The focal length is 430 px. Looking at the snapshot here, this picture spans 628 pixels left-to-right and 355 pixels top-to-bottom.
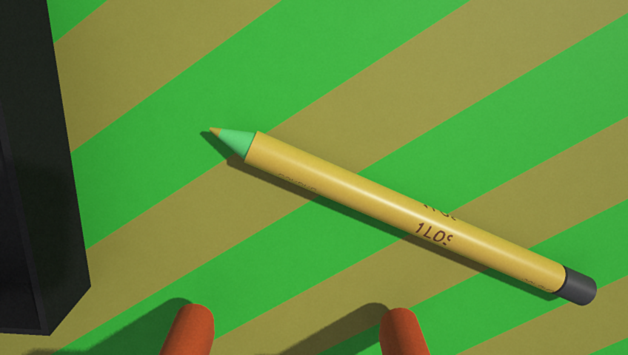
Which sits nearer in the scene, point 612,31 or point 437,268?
point 612,31

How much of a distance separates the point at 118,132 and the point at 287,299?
3.16 inches

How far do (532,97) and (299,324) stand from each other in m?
0.109

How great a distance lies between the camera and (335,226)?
0.142 m

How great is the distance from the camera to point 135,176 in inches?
5.39

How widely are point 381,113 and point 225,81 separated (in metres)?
0.047

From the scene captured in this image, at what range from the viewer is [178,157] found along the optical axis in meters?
0.134

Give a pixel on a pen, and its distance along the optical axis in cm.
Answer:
(407, 214), 12.9 cm

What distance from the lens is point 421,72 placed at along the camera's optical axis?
0.124 m

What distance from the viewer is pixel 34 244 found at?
11.9 centimetres

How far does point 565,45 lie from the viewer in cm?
12.1

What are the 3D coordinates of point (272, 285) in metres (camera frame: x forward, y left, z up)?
(0.151, 0.015, -0.038)

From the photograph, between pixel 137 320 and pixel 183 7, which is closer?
pixel 183 7

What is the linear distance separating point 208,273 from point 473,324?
0.098 m

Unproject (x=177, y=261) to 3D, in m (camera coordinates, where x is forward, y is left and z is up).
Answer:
(0.148, 0.048, -0.029)

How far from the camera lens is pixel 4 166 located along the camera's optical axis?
133 millimetres

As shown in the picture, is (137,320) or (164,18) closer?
(164,18)

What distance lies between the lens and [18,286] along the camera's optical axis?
14.7cm
